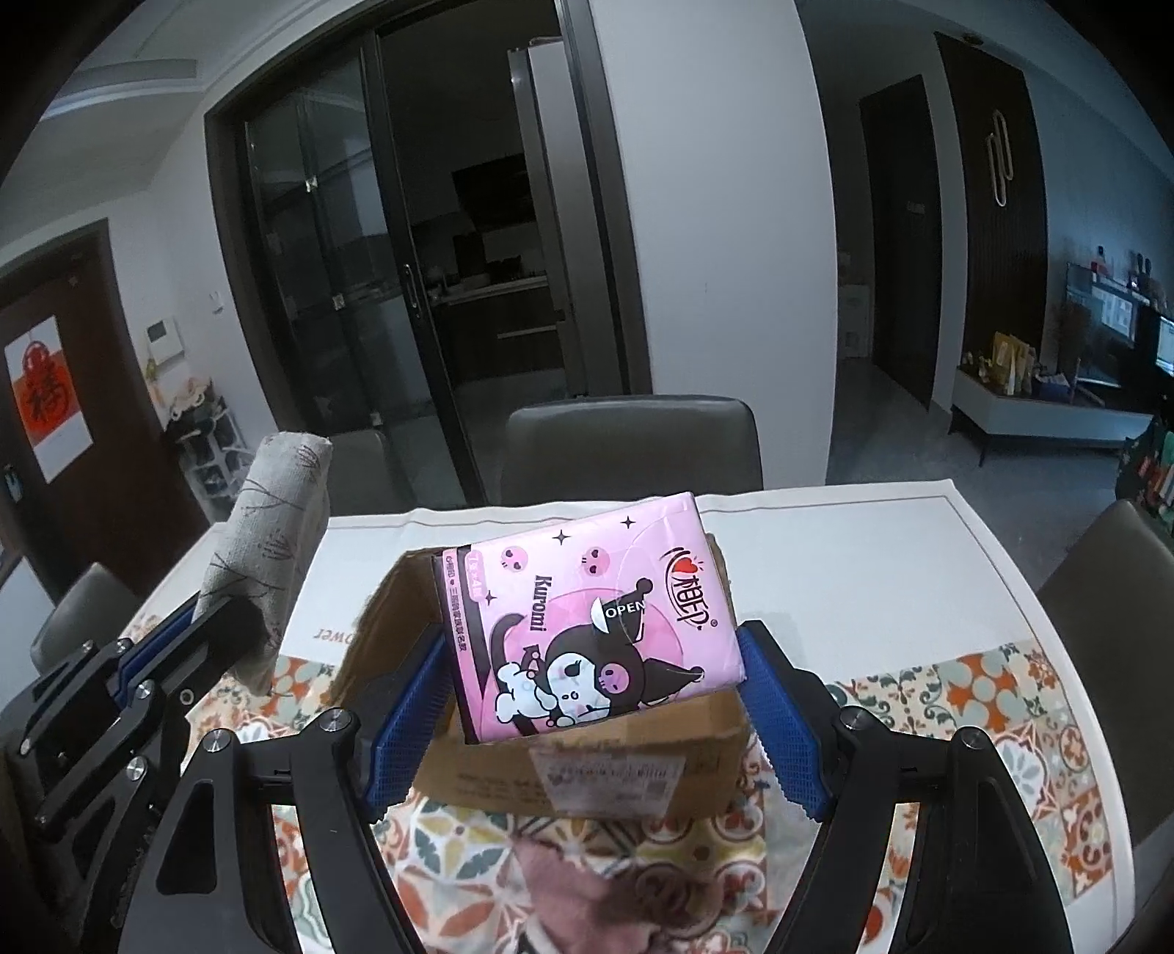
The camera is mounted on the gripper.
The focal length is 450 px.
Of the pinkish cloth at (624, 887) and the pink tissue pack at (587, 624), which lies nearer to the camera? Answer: pink tissue pack
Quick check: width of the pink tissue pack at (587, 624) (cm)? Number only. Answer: 4.8
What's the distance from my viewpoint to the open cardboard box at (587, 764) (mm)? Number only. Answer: 193
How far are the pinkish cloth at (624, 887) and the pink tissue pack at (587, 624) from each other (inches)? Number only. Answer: 10.2
